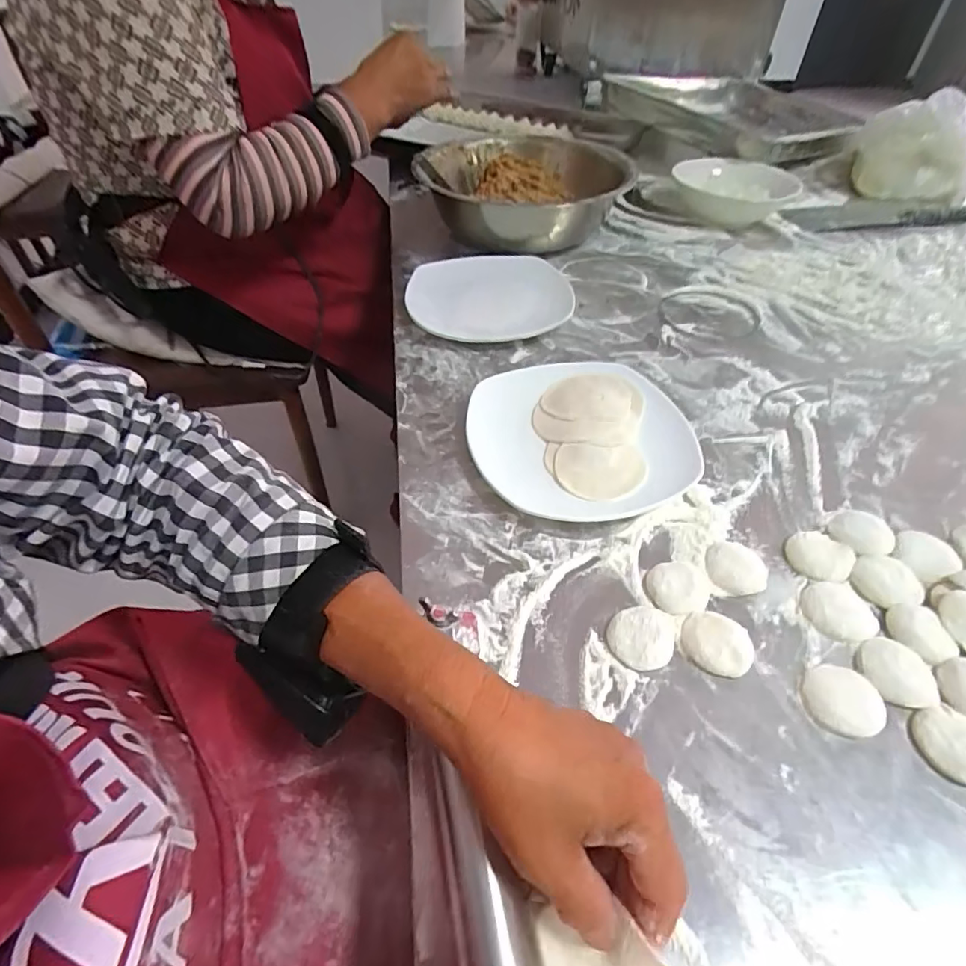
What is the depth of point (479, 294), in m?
0.583
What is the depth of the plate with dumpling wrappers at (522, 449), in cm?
44.4
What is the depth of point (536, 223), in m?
0.680
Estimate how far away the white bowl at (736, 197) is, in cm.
79.3
